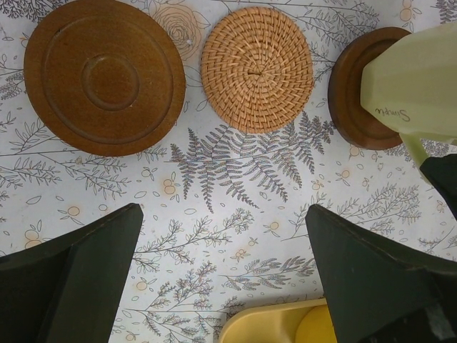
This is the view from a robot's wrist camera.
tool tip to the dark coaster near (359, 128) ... 17.7 cm
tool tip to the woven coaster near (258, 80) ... 12.9 cm
